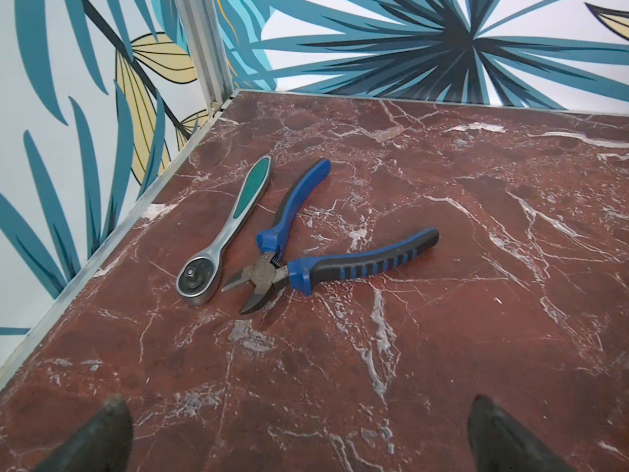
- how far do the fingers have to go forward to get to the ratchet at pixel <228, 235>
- Approx. 17.2 cm
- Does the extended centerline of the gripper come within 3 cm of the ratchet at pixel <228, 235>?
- No
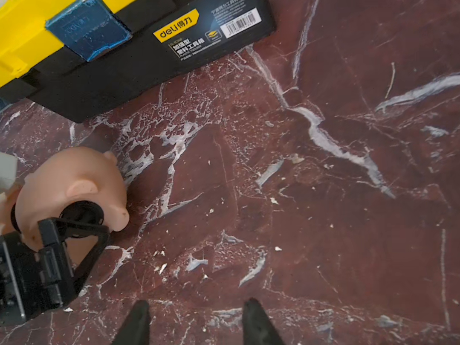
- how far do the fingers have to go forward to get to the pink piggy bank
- Approx. 19.0 cm
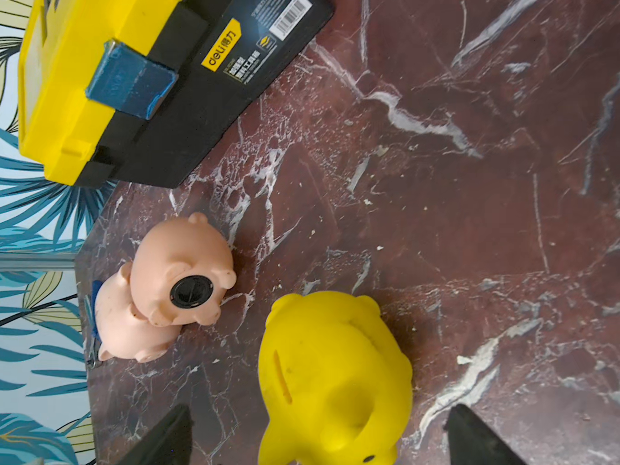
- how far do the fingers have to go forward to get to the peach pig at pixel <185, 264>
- Approx. 19.7 cm
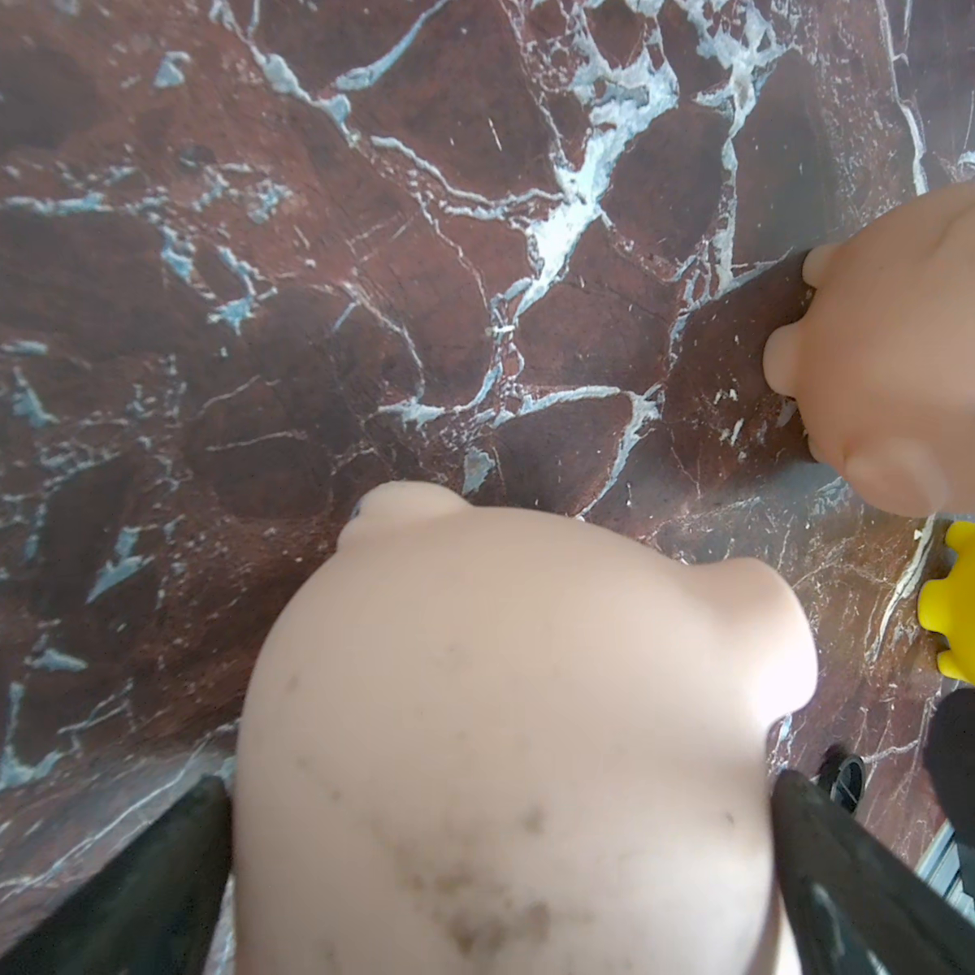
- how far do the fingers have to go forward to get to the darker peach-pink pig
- Approx. 10.7 cm
